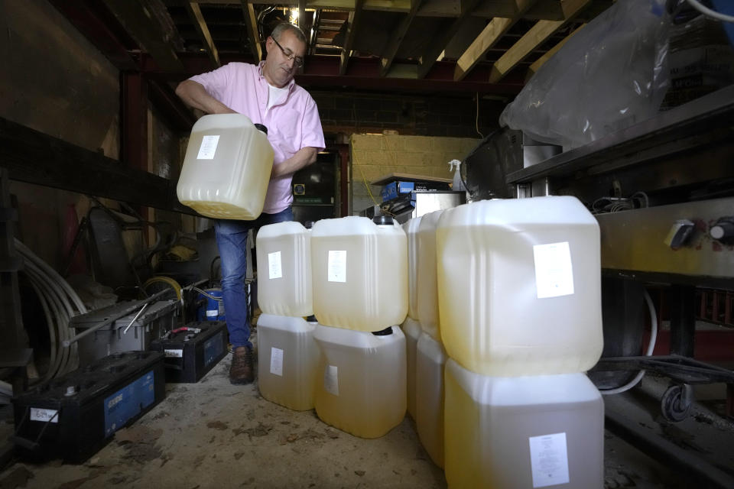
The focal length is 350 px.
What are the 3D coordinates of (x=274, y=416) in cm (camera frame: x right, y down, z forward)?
(-34, 63, 127)

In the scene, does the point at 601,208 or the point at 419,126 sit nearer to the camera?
the point at 601,208

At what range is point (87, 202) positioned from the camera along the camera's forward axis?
8.71ft

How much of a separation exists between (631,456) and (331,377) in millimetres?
914

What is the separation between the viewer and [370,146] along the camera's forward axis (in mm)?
4113

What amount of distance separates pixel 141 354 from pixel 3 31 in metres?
2.02

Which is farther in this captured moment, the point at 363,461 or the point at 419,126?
the point at 419,126

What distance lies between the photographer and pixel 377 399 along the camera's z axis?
1087 millimetres

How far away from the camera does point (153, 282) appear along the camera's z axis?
2.43 meters

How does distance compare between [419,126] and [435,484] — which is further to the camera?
[419,126]

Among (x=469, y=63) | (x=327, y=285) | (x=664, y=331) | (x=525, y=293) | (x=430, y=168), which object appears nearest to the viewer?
(x=525, y=293)

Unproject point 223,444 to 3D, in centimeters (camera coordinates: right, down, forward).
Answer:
(-46, 64, 110)

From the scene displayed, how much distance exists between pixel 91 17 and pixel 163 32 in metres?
0.50

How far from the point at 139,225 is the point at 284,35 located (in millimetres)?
1810

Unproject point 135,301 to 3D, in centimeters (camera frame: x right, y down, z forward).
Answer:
(-124, 31, 186)

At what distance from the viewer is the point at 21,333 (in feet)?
3.75

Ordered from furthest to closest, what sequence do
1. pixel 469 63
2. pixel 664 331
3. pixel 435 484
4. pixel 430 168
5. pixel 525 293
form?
1. pixel 430 168
2. pixel 469 63
3. pixel 664 331
4. pixel 435 484
5. pixel 525 293

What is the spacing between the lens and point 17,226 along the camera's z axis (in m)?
1.92

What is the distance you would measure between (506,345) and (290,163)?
1.26m

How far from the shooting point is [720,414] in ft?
4.11

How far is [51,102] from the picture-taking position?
7.54 feet

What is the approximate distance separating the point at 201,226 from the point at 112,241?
1.57 meters

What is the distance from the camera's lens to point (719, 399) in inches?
54.3
